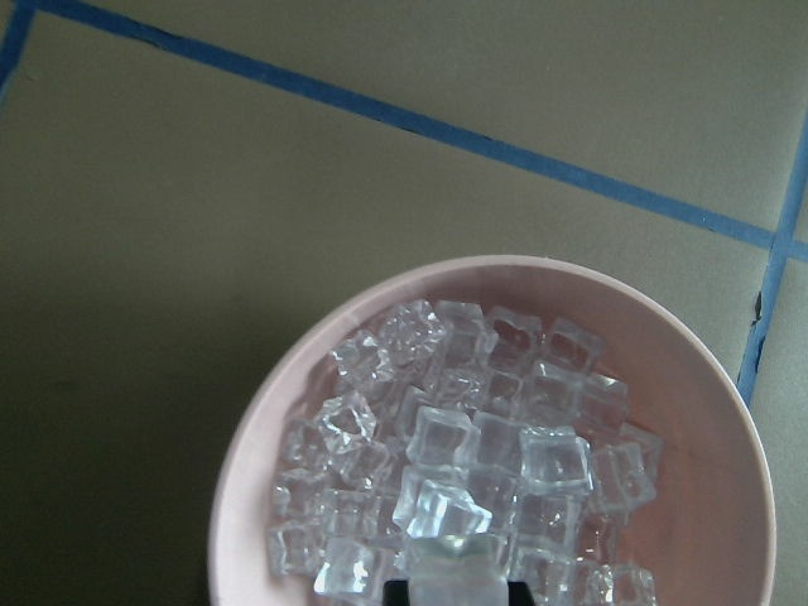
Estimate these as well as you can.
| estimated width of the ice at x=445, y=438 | 0.027 m |
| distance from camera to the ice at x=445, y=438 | 0.241 m |
